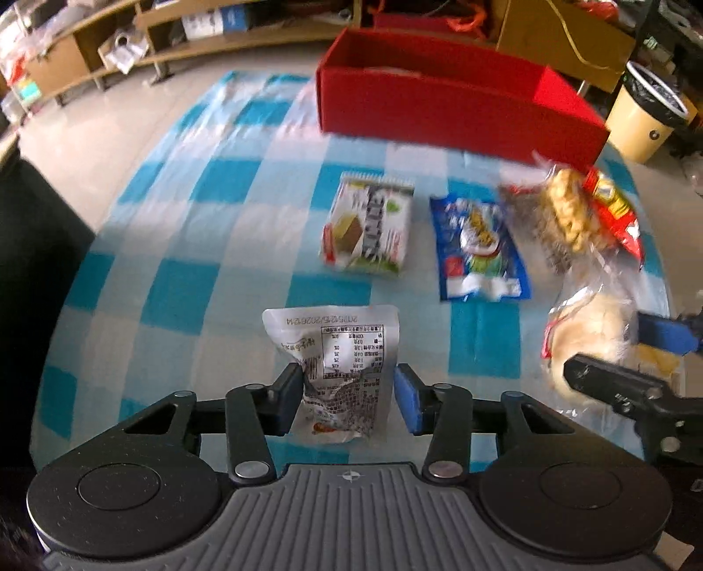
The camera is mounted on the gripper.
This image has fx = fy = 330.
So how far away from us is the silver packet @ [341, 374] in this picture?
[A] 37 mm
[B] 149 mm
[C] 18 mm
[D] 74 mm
B

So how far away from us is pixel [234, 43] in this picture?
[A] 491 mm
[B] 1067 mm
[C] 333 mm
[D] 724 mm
D

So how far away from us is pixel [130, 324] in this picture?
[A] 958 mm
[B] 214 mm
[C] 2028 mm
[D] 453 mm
B

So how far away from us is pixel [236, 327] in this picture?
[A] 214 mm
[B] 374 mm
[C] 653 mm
A

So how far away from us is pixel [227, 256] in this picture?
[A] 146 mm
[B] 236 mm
B

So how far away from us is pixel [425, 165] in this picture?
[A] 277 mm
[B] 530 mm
A

